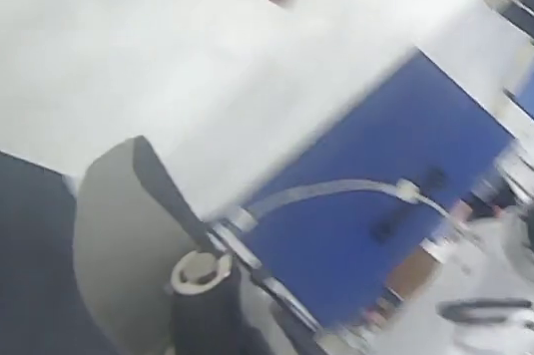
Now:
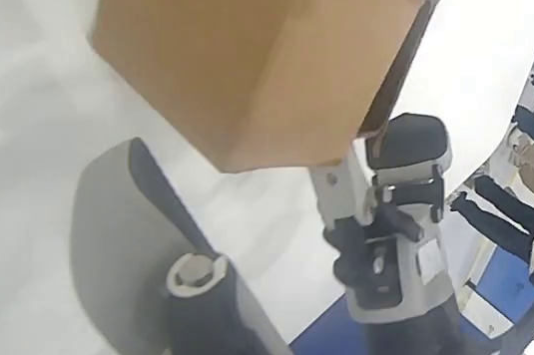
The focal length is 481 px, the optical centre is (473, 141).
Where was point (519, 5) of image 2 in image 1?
out of view
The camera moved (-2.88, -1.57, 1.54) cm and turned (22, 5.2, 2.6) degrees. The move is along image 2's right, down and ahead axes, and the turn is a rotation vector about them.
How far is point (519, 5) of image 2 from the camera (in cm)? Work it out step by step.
In image 1: out of view, so can't triangulate
Estimated depth ≈ 49.2 cm
